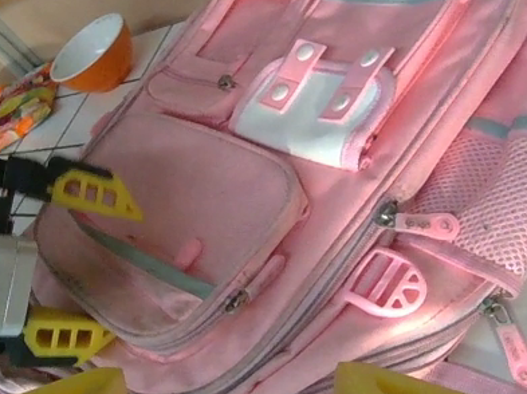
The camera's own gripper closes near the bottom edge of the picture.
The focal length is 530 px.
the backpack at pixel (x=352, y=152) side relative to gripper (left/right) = right
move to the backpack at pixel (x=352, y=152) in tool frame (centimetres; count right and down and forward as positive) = [+7, +4, +20]
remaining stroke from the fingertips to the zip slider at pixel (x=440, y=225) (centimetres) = 15
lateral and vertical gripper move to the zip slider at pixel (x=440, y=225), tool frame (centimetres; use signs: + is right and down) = [+11, +5]
